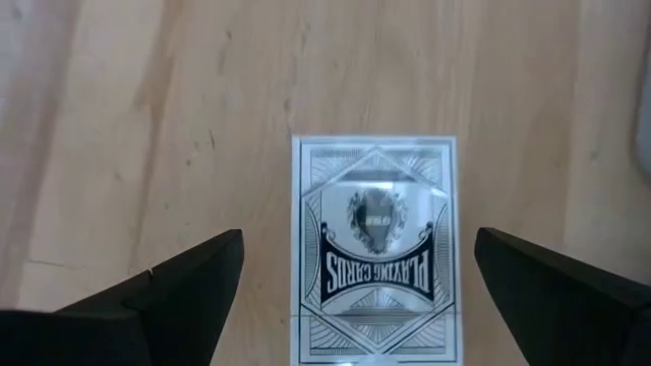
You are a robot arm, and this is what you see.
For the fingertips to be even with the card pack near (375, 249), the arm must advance 0.012 m.
